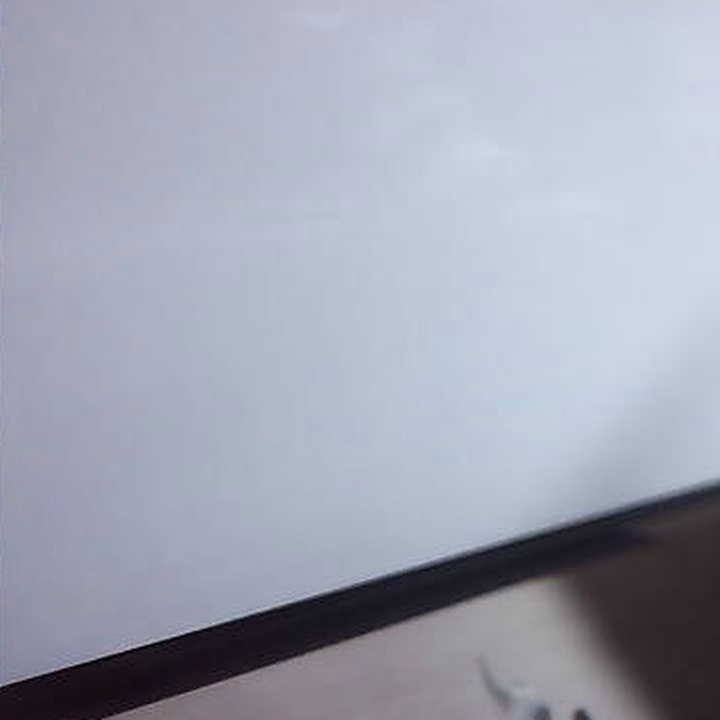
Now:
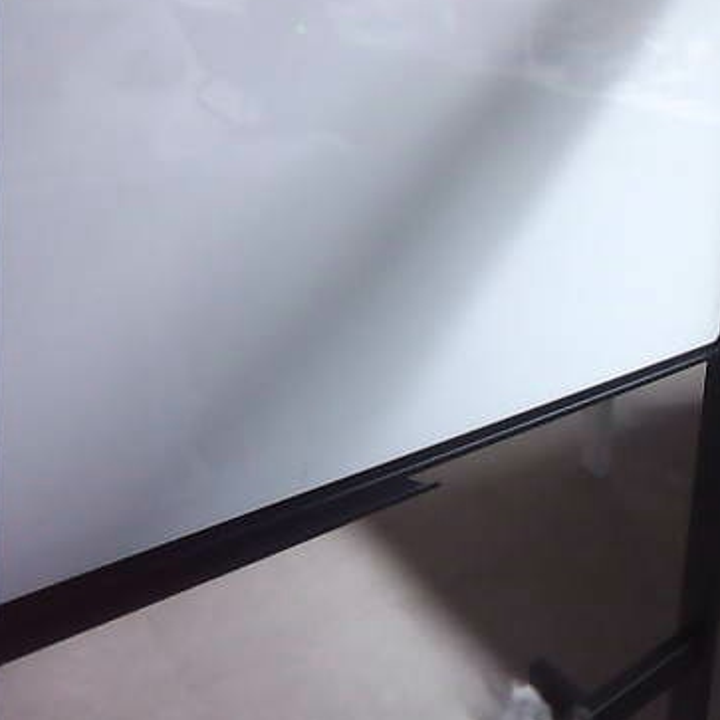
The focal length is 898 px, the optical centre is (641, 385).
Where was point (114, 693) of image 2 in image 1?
[326, 689]
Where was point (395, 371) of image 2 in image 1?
[643, 426]
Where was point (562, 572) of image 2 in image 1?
out of view
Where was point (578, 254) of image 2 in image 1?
out of view
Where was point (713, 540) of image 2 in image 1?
out of view
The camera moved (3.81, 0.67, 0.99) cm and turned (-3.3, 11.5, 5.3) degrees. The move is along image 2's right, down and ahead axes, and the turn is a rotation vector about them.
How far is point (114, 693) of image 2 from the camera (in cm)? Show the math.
In image 1: (326, 689)
Lens distortion: small
Corrected for the turn = (326, 689) rotated by (3.3, -11.5, -5.3) degrees = (145, 696)
Parallax in x = 145 - 114 = 31 px
Pixels from centre = 145 - 641 = -496 px
Depth = (focal length * move right - pixels from centre * move ahead) / parallax = (898 * 3.81 - (-496) * 0.99) / 31 = (3421.38 - (-491.04)) / 31 = 3912.42 / 31 = 126.2 cm
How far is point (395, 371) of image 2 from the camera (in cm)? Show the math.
In image 1: (643, 426)
Lens distortion: small
Corrected for the turn = (643, 426) rotated by (3.3, -11.5, -5.3) degrees = (462, 383)
Parallax in x = 462 - 395 = 67 px
Pixels from centre = 462 - 641 = -179 px
Depth = (focal length * move right - pixels from centre * move ahead) / parallax = (898 * 3.81 - (-179) * 0.99) / 67 = (3421.38 - (-177.21)) / 67 = 3598.59 / 67 = 53.7 cm
